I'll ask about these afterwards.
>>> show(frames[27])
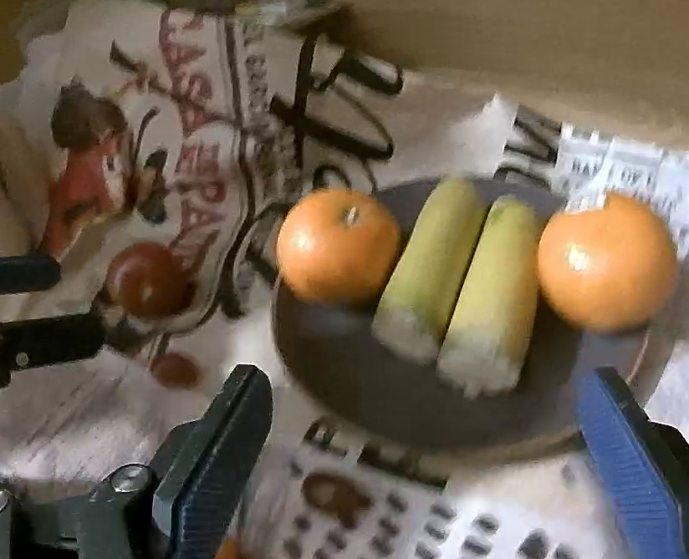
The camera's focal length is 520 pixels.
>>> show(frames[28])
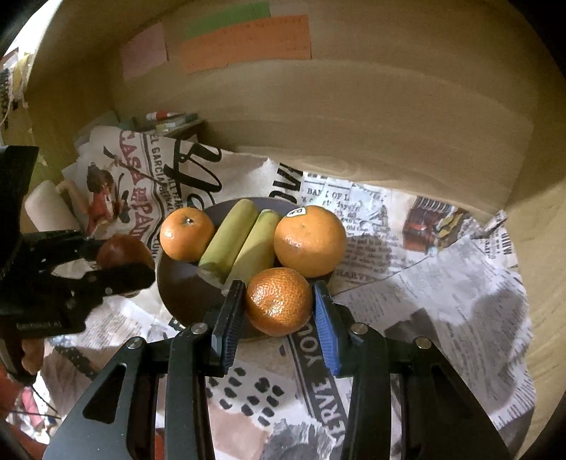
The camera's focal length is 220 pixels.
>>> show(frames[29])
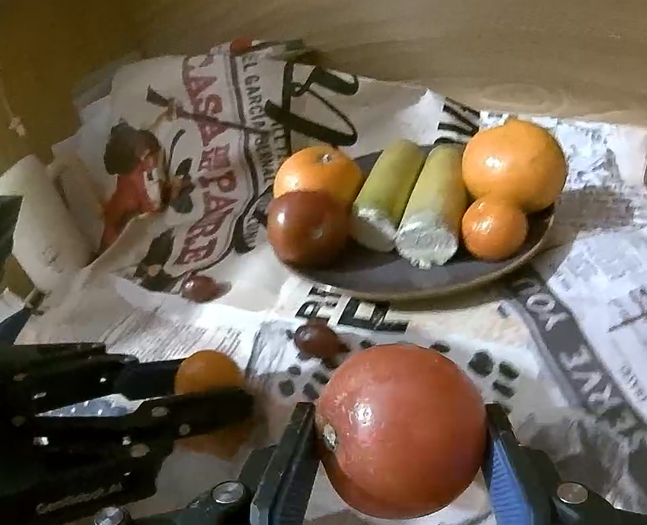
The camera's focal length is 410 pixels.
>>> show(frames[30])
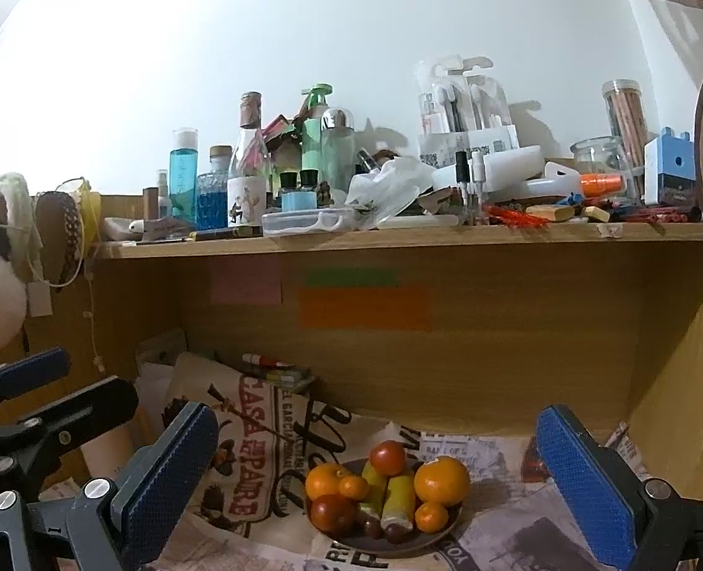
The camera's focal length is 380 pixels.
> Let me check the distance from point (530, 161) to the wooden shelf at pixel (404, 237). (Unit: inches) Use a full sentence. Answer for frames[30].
The real-world distance between point (530, 161) and the wooden shelf at pixel (404, 237) is approximately 6.8 inches.
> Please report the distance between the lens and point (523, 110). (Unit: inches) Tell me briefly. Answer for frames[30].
From the lens, point (523, 110) is about 18.1 inches away.
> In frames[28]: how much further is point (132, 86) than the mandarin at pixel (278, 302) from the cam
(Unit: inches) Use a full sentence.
The depth gap between the mandarin at pixel (278, 302) and the farther point (132, 86) is 7.7 inches.
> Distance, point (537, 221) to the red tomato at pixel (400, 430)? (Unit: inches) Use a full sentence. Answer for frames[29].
Measured in 3D, the distance from point (537, 221) to the red tomato at pixel (400, 430) is 7.5 inches.
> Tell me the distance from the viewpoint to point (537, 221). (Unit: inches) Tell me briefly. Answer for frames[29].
Point (537, 221) appears at a camera distance of 8.9 inches.
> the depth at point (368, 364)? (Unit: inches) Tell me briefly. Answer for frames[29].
The distance from the camera to point (368, 364) is 4.1 inches.
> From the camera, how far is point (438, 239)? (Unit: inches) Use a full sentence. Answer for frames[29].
From where the picture was taken, point (438, 239) is about 8.8 inches away.
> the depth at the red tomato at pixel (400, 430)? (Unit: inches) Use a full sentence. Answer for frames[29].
The red tomato at pixel (400, 430) has a depth from the camera of 3.4 inches.
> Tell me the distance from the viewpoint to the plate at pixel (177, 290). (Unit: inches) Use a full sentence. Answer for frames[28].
The plate at pixel (177, 290) lies at roughly 8.1 inches from the camera.
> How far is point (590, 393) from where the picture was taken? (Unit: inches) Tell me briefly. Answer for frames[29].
Along the camera's viewing axis, point (590, 393) is 5.9 inches out.
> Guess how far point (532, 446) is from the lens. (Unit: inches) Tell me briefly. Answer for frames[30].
The image puts point (532, 446) at a depth of 19.3 inches.
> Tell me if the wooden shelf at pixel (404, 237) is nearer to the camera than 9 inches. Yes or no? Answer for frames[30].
No
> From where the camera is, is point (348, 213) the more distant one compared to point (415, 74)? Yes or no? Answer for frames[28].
Yes
